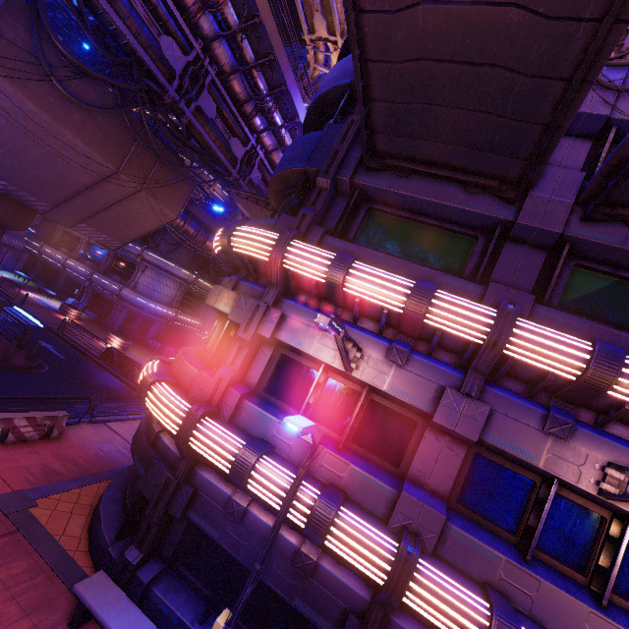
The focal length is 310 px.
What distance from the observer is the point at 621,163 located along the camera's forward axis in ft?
18.5

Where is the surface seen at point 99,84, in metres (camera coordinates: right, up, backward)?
(-9.18, 9.85, -13.45)

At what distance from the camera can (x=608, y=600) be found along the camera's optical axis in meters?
5.51

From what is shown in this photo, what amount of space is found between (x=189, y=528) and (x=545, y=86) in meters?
11.8

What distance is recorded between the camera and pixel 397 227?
8562 mm

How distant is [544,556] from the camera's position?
5918 mm

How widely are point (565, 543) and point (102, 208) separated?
2214 centimetres

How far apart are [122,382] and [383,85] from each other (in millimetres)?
22258

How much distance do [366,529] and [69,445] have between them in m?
11.9

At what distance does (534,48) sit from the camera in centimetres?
473

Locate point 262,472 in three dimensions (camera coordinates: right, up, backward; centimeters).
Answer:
(-105, -321, -639)

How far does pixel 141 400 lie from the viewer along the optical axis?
26.3 ft

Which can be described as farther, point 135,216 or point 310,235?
point 135,216

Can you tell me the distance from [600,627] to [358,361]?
19.1 ft

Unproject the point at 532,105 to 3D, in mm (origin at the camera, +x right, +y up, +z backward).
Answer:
(3807, 3652, -5500)

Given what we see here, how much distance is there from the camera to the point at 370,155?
26.8ft

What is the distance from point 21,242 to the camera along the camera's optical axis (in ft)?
123

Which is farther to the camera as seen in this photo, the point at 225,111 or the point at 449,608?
the point at 225,111

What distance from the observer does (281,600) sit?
280 inches

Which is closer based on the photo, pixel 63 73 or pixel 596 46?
pixel 596 46

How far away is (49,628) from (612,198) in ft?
46.2

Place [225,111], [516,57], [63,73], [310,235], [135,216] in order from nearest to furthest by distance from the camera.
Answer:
[516,57]
[310,235]
[63,73]
[225,111]
[135,216]

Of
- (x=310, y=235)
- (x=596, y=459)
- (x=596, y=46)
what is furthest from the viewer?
(x=310, y=235)
